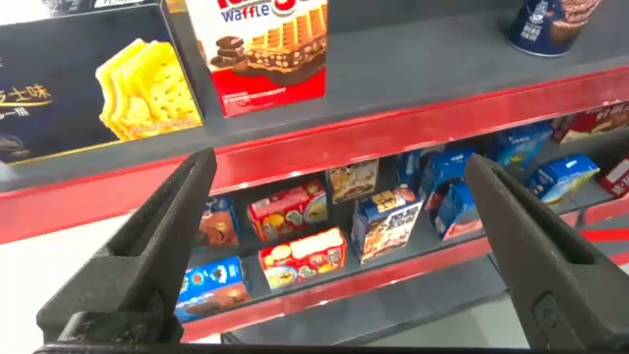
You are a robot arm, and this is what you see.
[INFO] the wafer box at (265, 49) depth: 10 inches
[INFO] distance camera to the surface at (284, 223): 24 inches
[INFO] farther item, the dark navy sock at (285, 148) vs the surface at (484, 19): Can't see any dark navy sock
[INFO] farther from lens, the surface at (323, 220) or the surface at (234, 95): The surface at (323, 220)
